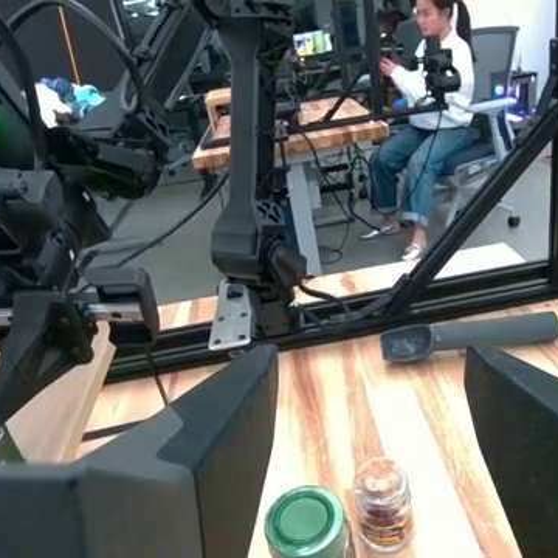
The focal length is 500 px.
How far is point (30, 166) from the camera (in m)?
0.34
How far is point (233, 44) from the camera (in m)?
0.52
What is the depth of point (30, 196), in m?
0.27
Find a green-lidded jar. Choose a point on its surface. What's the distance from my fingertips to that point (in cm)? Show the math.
Where the fingertips would meet: at (380, 371), depth ≈ 11.0 cm
Green-lidded jar: at (307, 529), depth ≈ 27.0 cm
Ahead = object depth - fingertip depth = 27.0 - 11.0 = 16.0 cm
Right of the fingertips ≈ -2.4 cm
Down from the fingertips ≈ 11.3 cm
Straight-line distance = √(ahead² + right² + down²) = √(16.0² + (-2.4)² + 11.3²) = 19.7 cm
